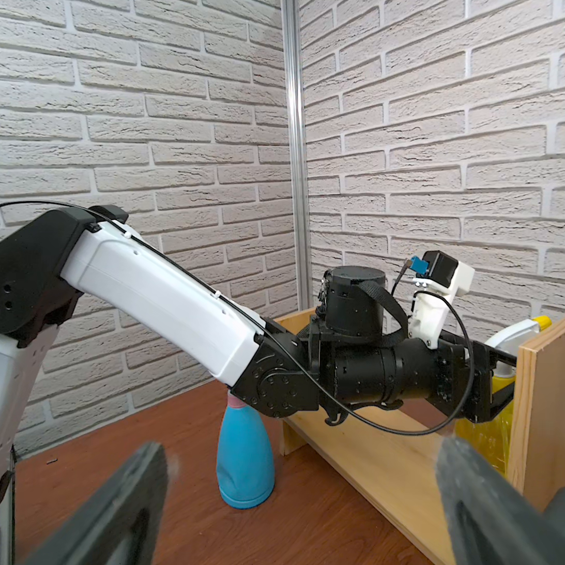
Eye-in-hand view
The blue bottle at x=245, y=458 — left of the gripper or not? Format: JSON
=> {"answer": true}
How much reach is still needed along the approach axis to get level with the blue bottle at x=245, y=458? I need it in cm. Format: JSON
=> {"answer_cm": 25.7}
